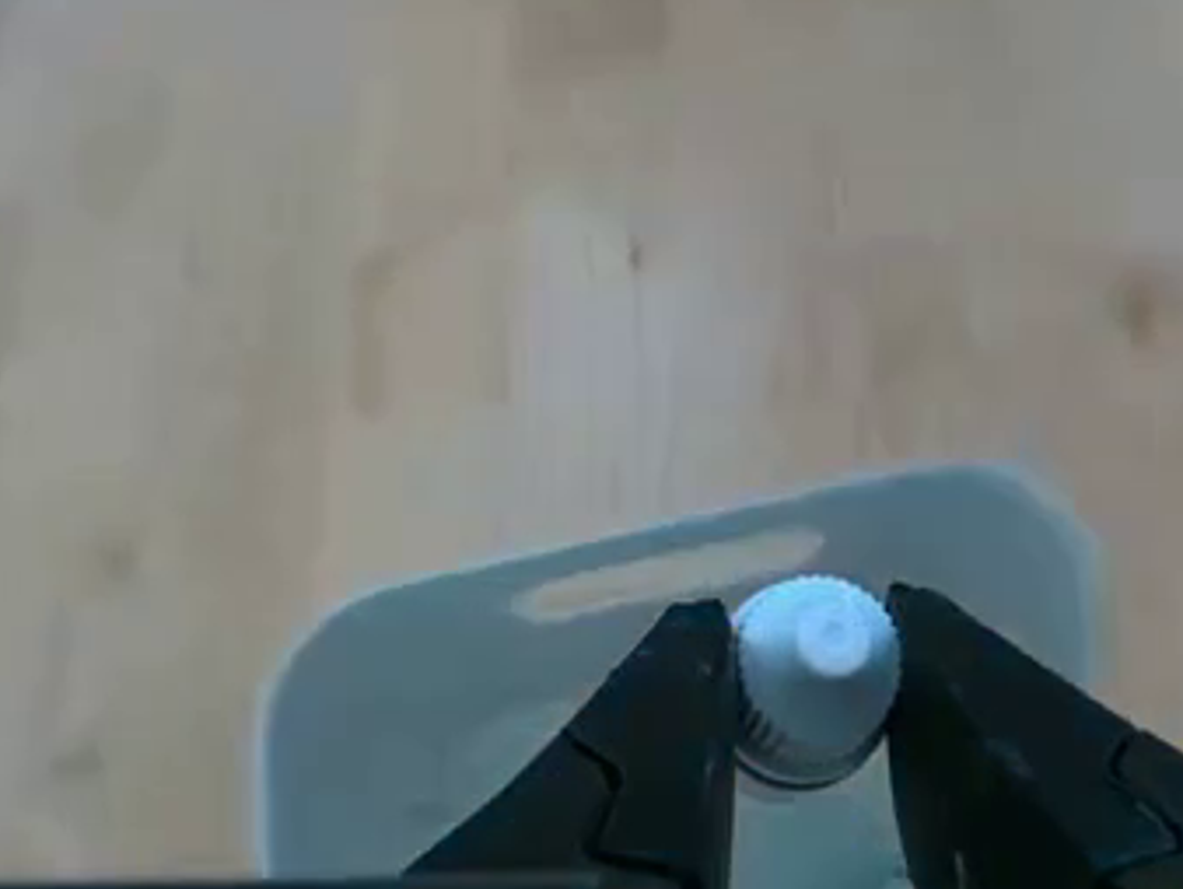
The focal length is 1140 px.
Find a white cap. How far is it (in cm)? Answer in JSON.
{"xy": [817, 642], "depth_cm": 9.3}
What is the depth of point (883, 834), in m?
0.235
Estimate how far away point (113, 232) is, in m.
0.323
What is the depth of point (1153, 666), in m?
0.250
